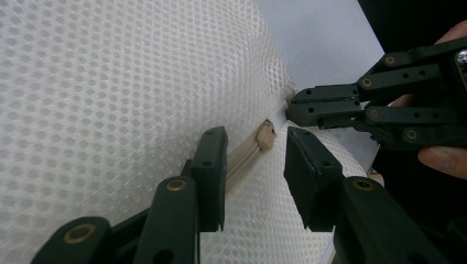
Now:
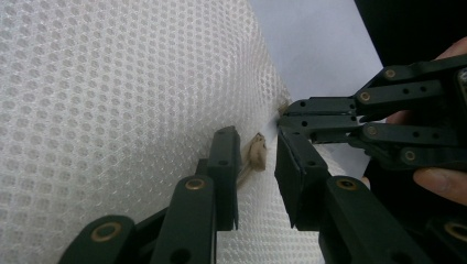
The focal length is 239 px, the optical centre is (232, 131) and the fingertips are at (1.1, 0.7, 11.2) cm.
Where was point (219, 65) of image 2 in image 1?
[227, 60]
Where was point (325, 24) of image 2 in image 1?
[328, 19]
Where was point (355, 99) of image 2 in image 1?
[357, 85]
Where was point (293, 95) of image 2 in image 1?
[299, 85]
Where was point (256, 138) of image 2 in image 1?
[264, 124]
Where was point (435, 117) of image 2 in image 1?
[438, 96]
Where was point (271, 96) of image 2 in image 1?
[278, 86]
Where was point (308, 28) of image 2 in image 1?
[312, 23]
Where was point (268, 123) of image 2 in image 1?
[276, 111]
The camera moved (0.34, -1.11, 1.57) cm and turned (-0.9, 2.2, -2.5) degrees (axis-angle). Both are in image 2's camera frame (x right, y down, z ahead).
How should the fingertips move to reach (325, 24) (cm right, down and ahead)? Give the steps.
Same point in image 1: (328, 19)
Lens distortion: small
With the camera's turn undone = (328, 19) rotated by (0.9, -2.2, 2.5) degrees = (323, 20)
Parallax in y = 20 - 24 = -4 px, too small to triangulate
Depth by eye ≈ 23.1 cm
Right of the camera = (x - centre x) * depth / focal length = (325 - 232) * 23.1 / 239 = 9.0 cm
Down from the camera = (y - centre y) * depth / focal length = (24 - 131) * 23.1 / 239 = -10.3 cm
Offset = (right, down, depth) - fingertips = (9.0, -10.3, 23.1) - (1.1, 0.7, 11.2) = (7.9, -11.0, 11.9) cm
Between the fingers? no
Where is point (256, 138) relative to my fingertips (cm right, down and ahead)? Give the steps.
Same point in image 1: (264, 124)
Lens distortion: small
With the camera's turn undone = (264, 124) rotated by (0.9, -2.2, 2.5) degrees = (255, 121)
Parallax in y = 121 - 138 = -17 px
Pixels from centre = 121 - 131 = -10 px
Depth = (focal length * move down - pixels from centre * move ahead) / parallax = (239 * (-1.11) - (-10) * 1.57) / (-17) = (-265.29 - (-15.7)) / (-17) = -249.59 / (-17) = 14.7 cm
Right of the camera = (x - centre x) * depth / focal length = (256 - 232) * 14.7 / 239 = 1.5 cm
Down from the camera = (y - centre y) * depth / focal length = (138 - 131) * 14.7 / 239 = 0.4 cm
Offset = (right, down, depth) - fingertips = (1.5, 0.4, 14.7) - (1.1, 0.7, 11.2) = (0.4, -0.3, 3.5) cm
Between the fingers? no
